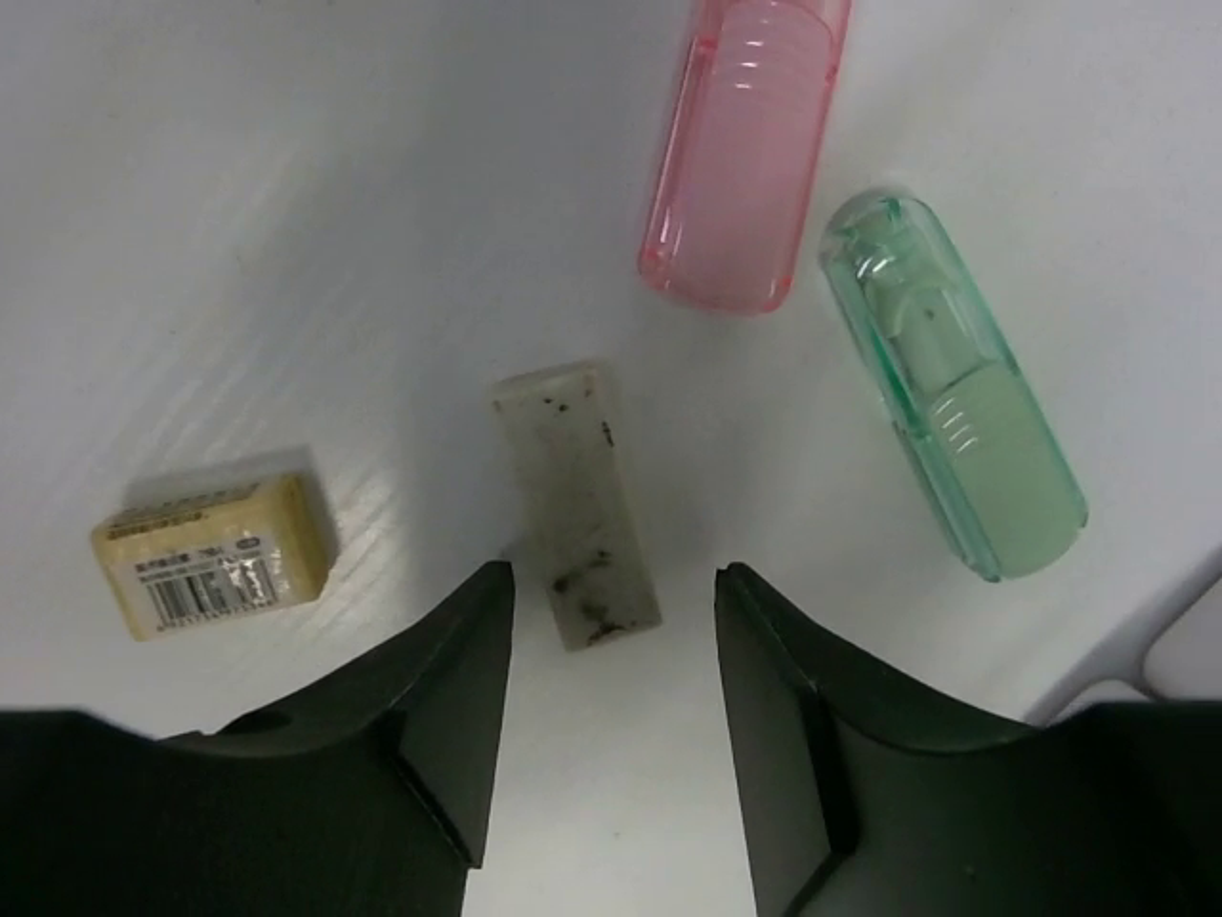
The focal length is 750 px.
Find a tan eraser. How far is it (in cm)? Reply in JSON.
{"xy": [210, 554], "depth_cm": 13.0}
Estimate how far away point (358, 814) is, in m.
0.060
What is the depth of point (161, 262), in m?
0.122
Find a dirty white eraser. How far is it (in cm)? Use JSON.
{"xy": [573, 507], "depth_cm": 14.3}
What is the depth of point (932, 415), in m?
0.145
